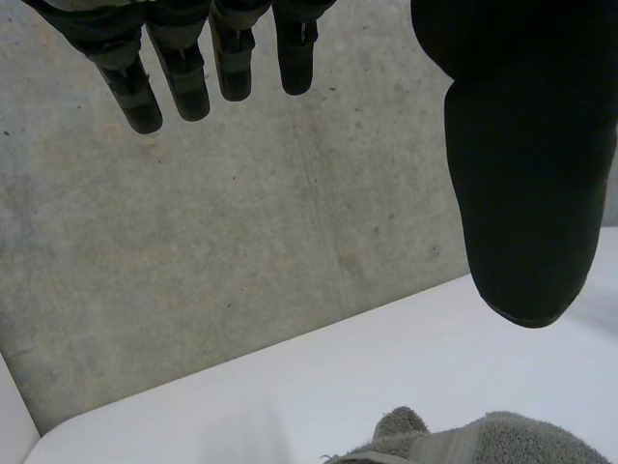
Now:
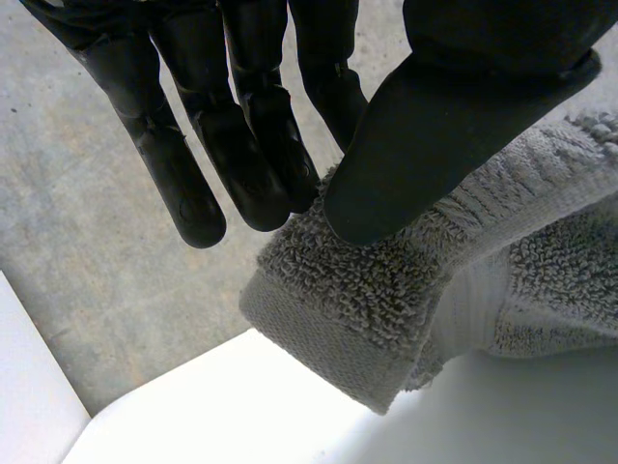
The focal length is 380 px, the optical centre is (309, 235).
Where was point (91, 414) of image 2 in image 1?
[41, 432]
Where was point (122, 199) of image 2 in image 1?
[102, 233]
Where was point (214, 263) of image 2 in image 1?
[183, 304]
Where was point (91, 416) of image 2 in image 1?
[40, 434]
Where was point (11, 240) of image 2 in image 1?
out of view
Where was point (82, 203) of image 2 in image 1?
[62, 232]
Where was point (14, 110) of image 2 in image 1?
[6, 133]
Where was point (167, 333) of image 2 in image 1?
[127, 363]
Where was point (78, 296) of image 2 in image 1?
[45, 319]
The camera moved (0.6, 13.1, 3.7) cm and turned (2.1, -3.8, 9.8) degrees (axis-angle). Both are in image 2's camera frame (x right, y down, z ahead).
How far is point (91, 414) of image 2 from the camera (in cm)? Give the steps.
Same point in image 1: (41, 432)
Lens distortion: small
Corrected for the turn = (41, 432) rotated by (-2.1, 3.8, -9.8) degrees = (109, 482)
Disparity in y = 482 - 414 = 68 px
Pixels from centre = 482 - 235 = 247 px
Depth = (focal length · move down - pixels from centre · move ahead) / disparity = (380 · 13.1 - 247 · 3.7) / 68 = (4978 - 913.9) / 68 = 4064.1 / 68 = 59.8 cm
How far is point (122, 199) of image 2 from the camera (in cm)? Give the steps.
Same point in image 1: (102, 233)
Lens distortion: small
Corrected for the turn = (102, 233) rotated by (-2.1, 3.8, -9.8) degrees = (137, 279)
Disparity in y = 279 - 199 = 80 px
Pixels from centre = 279 - 235 = 44 px
Depth = (focal length · move down - pixels from centre · move ahead) / disparity = (380 · 13.1 - 44 · 3.7) / 80 = (4978 - 162.8) / 80 = 4815.2 / 80 = 60.2 cm
